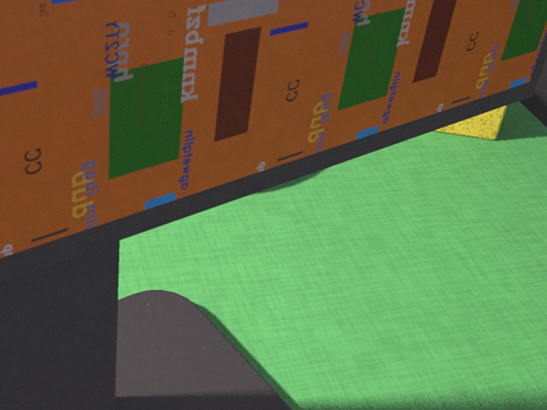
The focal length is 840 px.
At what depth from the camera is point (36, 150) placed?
10.43 inches

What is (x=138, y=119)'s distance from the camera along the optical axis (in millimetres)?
285

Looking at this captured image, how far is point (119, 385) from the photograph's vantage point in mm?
419

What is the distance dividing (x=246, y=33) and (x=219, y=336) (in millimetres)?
208

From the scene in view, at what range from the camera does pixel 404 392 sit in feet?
1.49

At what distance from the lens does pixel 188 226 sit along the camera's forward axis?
54.3 cm

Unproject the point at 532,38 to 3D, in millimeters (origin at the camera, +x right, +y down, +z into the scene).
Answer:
(128, -82, 417)

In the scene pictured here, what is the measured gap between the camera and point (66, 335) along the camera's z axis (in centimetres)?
33.7

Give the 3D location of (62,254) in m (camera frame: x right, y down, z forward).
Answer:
(-0.075, 0.017, 0.298)

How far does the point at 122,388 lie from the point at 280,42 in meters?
0.20

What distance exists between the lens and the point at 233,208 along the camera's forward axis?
565 mm

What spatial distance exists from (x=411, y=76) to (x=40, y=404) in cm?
21.2

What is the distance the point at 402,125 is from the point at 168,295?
171mm

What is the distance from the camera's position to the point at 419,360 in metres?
0.47

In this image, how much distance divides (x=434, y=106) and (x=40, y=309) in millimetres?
200

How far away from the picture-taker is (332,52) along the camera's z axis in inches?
12.94

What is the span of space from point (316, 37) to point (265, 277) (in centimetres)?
22.4

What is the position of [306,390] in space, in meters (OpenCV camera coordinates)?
(0.018, 0.098, 0.445)
